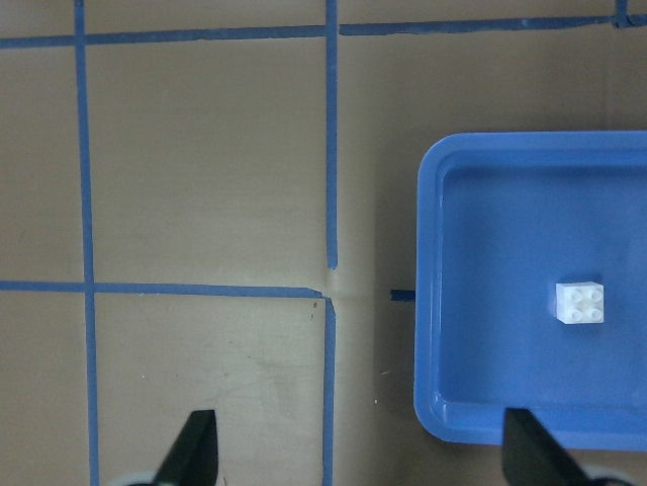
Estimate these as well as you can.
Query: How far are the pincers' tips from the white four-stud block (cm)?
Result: 31.1
